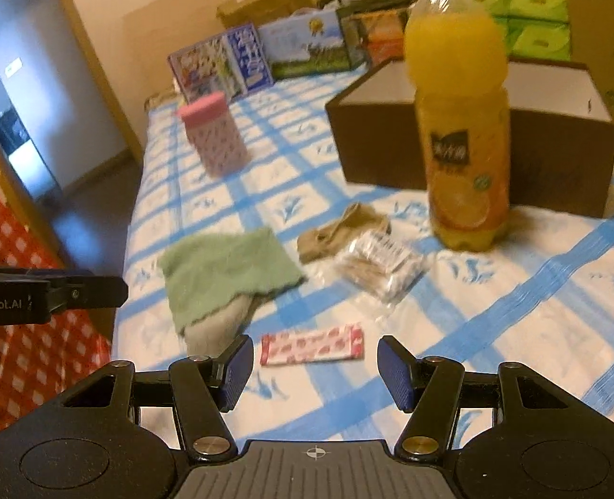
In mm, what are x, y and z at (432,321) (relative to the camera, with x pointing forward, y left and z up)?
(284, -105, -61)

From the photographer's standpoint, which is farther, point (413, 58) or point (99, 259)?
point (99, 259)

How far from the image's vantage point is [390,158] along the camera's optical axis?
0.412 metres

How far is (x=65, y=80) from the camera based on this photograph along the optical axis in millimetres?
2141

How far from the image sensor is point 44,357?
57.5 centimetres

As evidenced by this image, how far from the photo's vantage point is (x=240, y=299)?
343 mm

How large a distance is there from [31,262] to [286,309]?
0.710 m

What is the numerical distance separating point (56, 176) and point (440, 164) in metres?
3.297

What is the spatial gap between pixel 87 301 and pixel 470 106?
28.7 centimetres

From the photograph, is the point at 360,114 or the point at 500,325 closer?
the point at 500,325

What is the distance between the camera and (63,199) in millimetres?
2668

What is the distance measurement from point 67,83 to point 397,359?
315.0cm

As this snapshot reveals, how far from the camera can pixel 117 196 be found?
2222mm

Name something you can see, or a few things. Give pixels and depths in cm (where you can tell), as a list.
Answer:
- pink packet [312,345]: 29.5 cm
- doorway [7,85]

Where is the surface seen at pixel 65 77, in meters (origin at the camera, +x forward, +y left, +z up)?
(2.128, 1.933, 1.381)

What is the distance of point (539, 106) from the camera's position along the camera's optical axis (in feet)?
1.472

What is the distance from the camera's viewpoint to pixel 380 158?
0.420 metres

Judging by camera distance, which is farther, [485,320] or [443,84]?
[485,320]
